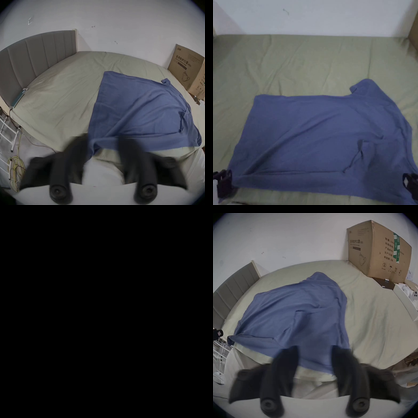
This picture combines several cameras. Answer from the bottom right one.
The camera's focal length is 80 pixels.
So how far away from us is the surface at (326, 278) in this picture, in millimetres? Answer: 467 millimetres.
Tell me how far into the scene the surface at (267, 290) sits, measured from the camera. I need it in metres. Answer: 0.521 metres.
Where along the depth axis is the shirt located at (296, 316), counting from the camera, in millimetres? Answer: 293 millimetres.
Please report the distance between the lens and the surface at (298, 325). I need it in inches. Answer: 10.6 inches.
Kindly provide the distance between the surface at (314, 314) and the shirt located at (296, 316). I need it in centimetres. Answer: 7.0 centimetres.
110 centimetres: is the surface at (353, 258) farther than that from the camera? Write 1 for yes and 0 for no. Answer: 0
